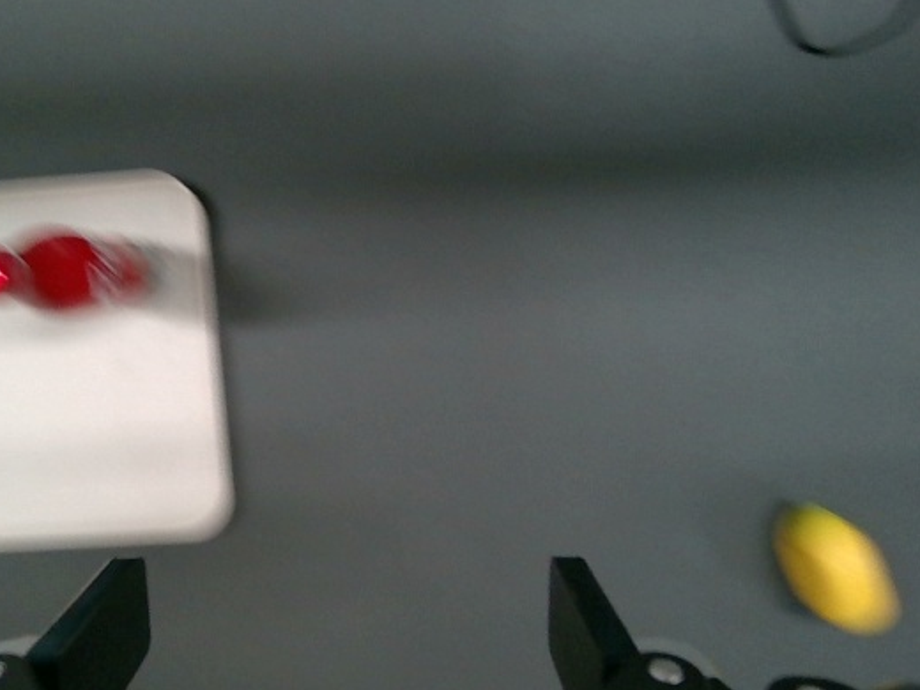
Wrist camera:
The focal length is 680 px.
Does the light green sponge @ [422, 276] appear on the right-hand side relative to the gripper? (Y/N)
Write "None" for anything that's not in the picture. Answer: None
Where in the image can you see the tray? Write "None" for anything that's not in the picture. Answer: [39, 441]
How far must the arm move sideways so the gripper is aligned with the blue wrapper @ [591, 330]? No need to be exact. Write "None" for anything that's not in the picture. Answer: None
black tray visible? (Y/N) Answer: N
